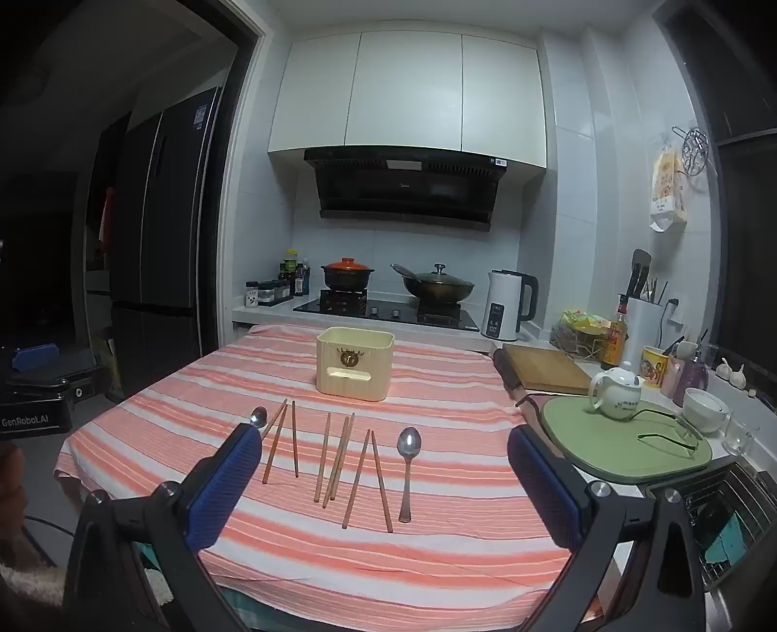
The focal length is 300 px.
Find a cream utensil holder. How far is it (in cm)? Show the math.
Pixel: (352, 359)
Edges: (317, 359), (390, 367)
Apparent size = sqrt((390 - 317)^2 + (367 - 359)^2) = 73 px
Physical size: about 16.2 cm
Depth = focal length * physical size / apparent size = 300 * 16.2 / 73 = 66.6 cm
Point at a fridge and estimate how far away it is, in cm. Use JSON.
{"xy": [155, 214], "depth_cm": 103.2}
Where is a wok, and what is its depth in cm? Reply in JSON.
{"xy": [435, 288], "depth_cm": 117.7}
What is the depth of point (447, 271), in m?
1.540
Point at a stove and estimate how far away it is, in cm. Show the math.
Pixel: (338, 304)
Edges: (317, 299), (470, 317)
Apparent size = sqrt((470 - 317)^2 + (317 - 299)^2) = 154 px
Physical size: about 70.1 cm
Depth = focal length * physical size / apparent size = 300 * 70.1 / 154 = 136.6 cm
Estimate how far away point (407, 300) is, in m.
1.589
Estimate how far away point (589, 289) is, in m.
0.979
